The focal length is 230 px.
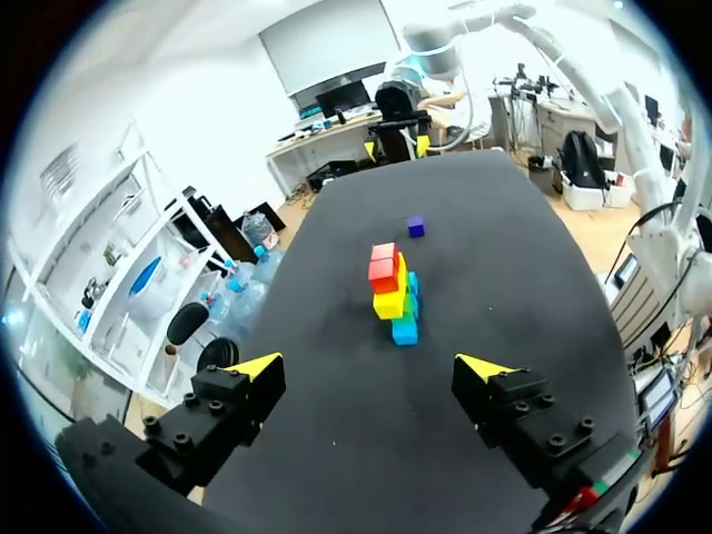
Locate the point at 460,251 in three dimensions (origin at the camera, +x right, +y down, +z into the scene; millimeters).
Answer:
(174, -38, 414)

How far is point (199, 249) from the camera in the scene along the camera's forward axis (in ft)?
4.68

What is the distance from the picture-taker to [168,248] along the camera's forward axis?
1.39 metres

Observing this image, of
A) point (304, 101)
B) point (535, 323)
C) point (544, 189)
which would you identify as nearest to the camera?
point (535, 323)

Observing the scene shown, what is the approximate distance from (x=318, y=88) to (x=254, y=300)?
3.14m

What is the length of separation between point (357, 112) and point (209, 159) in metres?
1.74

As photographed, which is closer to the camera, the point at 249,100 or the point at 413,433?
the point at 413,433

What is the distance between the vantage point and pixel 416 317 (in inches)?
13.70

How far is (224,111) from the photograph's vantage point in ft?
5.87

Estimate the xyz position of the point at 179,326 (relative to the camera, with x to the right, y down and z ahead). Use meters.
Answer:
(-0.965, 0.281, 0.898)

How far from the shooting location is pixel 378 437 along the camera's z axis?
244mm

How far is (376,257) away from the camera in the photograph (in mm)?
293

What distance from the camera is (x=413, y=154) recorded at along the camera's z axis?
2.35 m

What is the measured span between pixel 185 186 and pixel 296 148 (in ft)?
6.19

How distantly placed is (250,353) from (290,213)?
8.115ft

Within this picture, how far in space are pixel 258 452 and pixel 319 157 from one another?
356.5 cm

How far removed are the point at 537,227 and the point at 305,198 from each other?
2.80 metres

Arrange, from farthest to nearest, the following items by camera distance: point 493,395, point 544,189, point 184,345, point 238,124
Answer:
point 238,124 → point 544,189 → point 184,345 → point 493,395

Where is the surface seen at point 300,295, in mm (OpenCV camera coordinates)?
(-137, 48, 472)

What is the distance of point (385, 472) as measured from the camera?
20.7 centimetres

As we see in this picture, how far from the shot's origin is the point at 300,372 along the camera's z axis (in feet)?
1.14

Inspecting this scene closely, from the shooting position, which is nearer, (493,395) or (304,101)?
(493,395)

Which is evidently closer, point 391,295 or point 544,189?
point 391,295
